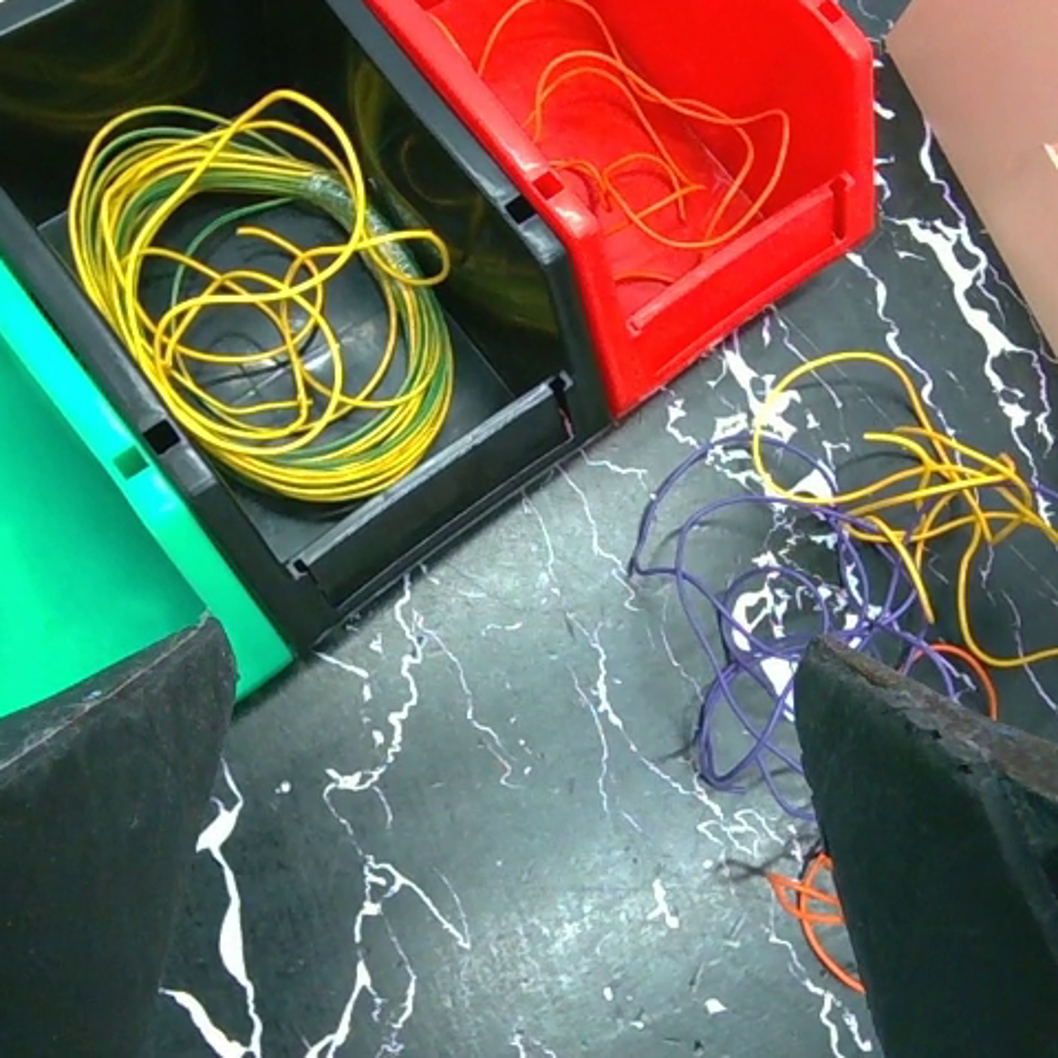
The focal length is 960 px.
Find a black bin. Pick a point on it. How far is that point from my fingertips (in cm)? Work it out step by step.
Where the fingertips would meet: at (505, 651), depth ≈ 14.9 cm
Black bin: at (3, 89), depth ≈ 25.8 cm
Ahead = object depth - fingertip depth = 25.8 - 14.9 = 10.9 cm
Right of the fingertips ≈ -13.9 cm
Down from the fingertips ≈ -14.1 cm
Total distance = √(ahead² + right² + down²) = √(10.9² + (-13.9)² + (-14.1)²) = 22.6 cm
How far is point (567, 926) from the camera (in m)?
0.298
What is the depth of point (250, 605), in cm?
25.4
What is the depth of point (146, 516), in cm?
22.8
